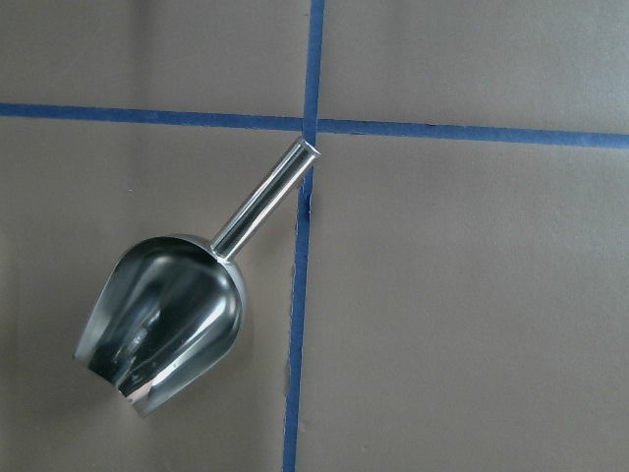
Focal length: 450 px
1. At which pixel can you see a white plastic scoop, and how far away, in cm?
This photo doesn't show any white plastic scoop.
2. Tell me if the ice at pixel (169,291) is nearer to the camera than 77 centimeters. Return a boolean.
I can't find the ice in this picture.
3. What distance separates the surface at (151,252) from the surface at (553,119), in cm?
The surface at (151,252) and the surface at (553,119) sit about 30.2 centimeters from each other.
